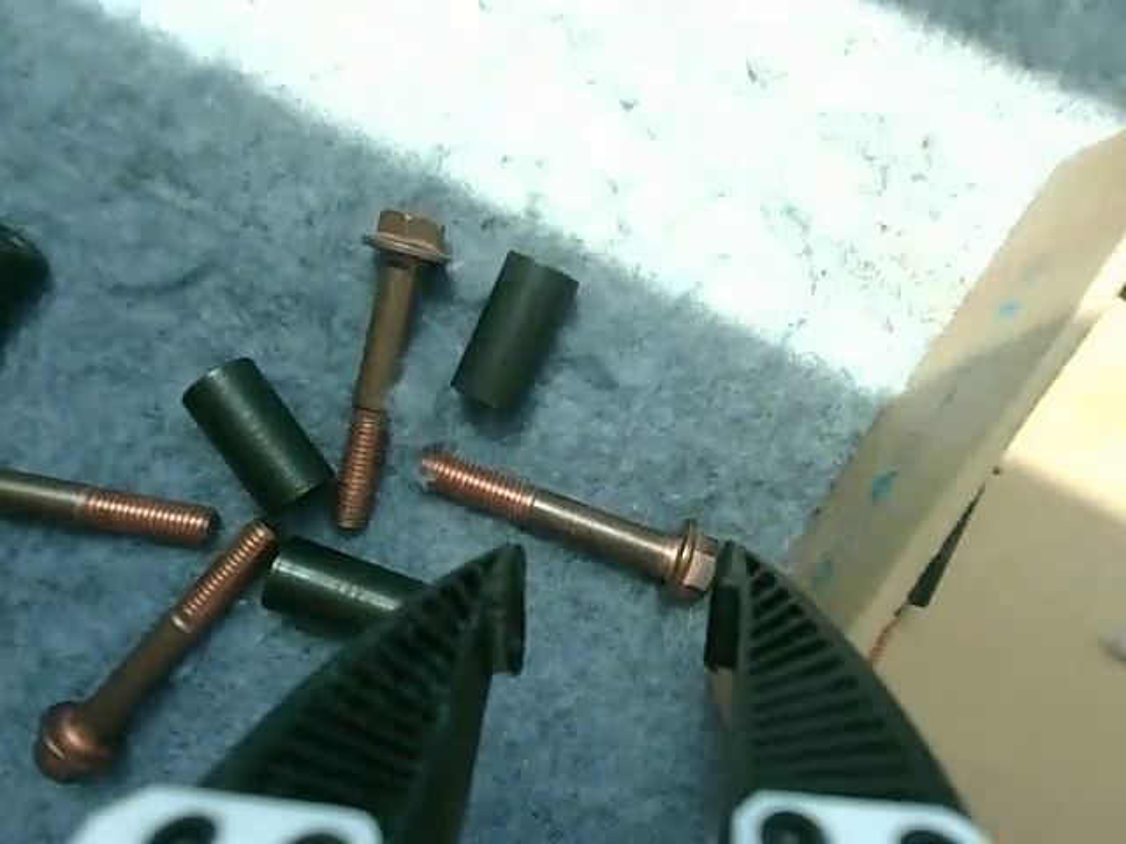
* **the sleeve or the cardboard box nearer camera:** cardboard box
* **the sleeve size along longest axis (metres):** 0.03
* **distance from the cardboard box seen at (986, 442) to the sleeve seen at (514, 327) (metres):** 0.10
